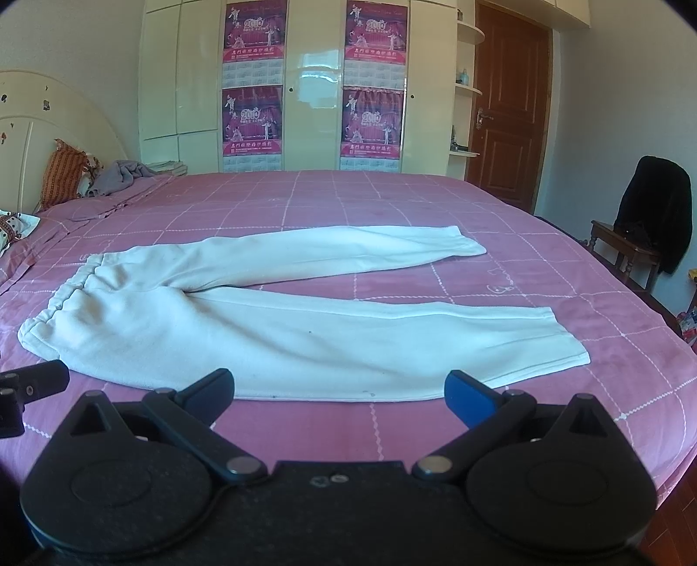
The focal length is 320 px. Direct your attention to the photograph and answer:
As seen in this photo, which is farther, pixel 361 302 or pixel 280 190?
pixel 280 190

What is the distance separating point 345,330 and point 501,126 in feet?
8.994

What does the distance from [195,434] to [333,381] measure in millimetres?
267

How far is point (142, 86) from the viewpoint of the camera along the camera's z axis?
148.9 cm

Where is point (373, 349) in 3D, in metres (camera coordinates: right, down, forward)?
(0.035, 0.061, 0.377)

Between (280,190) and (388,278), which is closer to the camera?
(388,278)

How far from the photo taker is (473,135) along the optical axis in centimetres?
231.5

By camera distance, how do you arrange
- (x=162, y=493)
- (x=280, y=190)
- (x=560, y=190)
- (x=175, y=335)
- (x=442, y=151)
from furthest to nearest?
(x=560, y=190) > (x=442, y=151) > (x=280, y=190) > (x=175, y=335) > (x=162, y=493)

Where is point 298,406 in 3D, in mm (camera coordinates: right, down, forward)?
(-43, 105, 301)

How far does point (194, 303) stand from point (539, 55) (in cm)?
325.4

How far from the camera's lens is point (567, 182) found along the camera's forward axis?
2225 millimetres

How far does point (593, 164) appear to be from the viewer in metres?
1.864

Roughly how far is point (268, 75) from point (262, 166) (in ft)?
1.987

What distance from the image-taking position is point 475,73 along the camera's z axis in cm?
201.9

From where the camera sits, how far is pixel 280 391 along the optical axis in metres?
0.314

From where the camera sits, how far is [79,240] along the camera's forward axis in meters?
0.684

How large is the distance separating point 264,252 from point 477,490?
0.594 metres

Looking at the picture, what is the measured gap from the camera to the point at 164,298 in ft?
1.452

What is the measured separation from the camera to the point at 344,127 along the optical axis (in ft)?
6.035

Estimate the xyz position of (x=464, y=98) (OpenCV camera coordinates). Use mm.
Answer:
(937, -1537, 2056)

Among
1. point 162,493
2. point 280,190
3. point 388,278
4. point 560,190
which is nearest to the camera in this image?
point 162,493

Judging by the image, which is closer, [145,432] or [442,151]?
[145,432]

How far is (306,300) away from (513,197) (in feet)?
9.376
